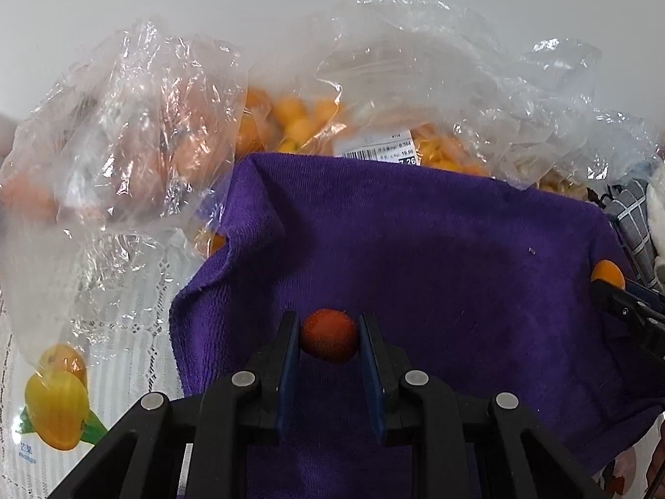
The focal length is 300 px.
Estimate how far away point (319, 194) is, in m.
0.18
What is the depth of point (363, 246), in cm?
18.3
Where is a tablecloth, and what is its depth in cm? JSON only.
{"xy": [88, 346], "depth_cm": 12.4}
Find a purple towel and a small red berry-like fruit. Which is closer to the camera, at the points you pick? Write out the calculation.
Purple towel: pixel (431, 257), depth ≈ 18.4 cm
Small red berry-like fruit: pixel (329, 336), depth ≈ 10.8 cm
Compare the depths: 10.8 < 18.4
Answer: small red berry-like fruit
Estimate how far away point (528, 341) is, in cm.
15.7
